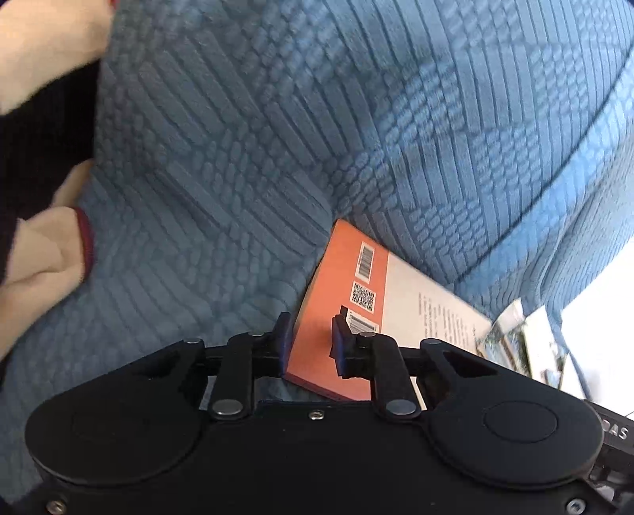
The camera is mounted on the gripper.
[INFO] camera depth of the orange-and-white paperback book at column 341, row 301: 7.7 inches
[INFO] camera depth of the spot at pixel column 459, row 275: 11.0 inches
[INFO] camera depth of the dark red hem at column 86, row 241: 5.4 inches
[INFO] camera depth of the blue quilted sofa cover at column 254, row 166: 7.8 inches
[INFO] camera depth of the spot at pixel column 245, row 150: 7.5 inches
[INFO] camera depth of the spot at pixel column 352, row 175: 8.6 inches
